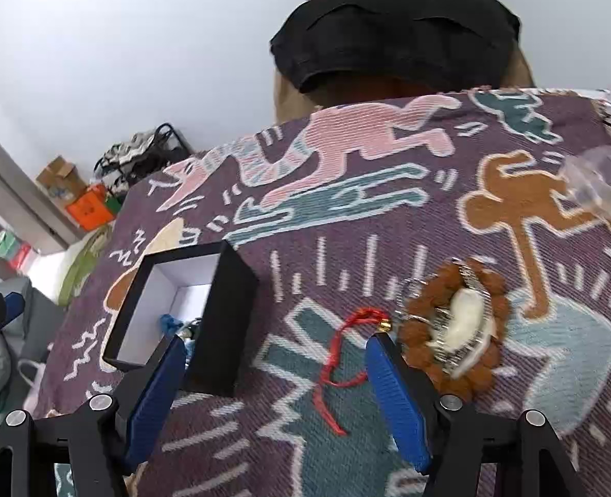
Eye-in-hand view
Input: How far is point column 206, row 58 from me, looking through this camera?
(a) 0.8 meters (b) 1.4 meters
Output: (b) 1.4 meters
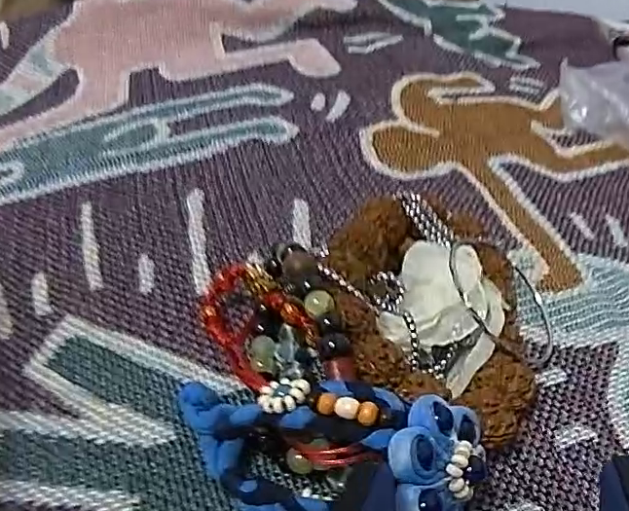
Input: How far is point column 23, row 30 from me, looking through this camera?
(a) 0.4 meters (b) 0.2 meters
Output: (a) 0.4 meters
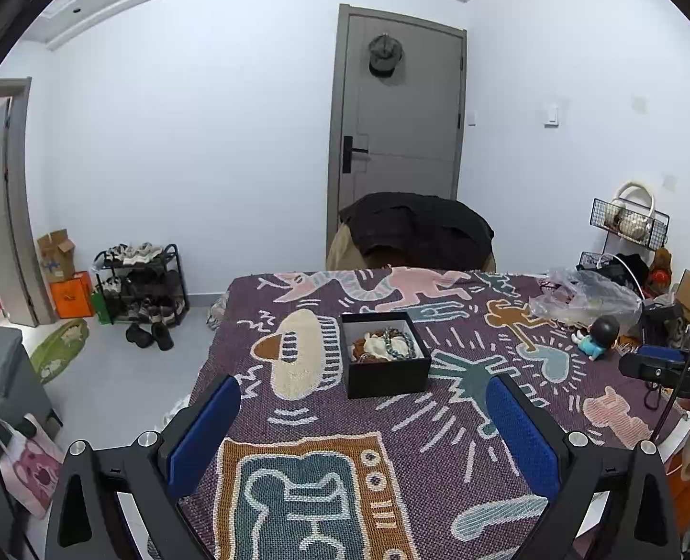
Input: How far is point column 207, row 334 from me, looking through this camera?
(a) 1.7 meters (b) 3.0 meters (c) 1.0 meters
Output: (a) 1.7 meters
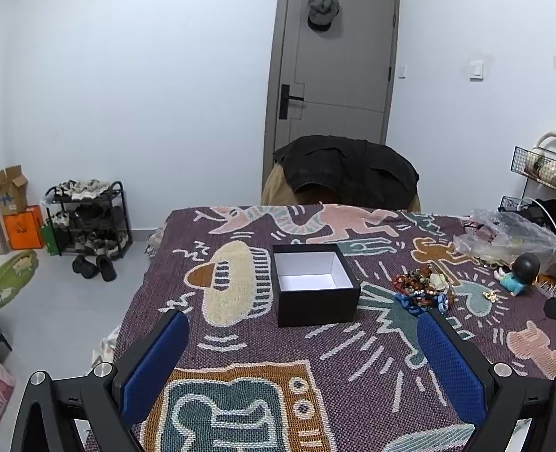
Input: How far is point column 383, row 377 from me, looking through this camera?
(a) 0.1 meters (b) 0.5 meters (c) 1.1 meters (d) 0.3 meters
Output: (d) 0.3 meters
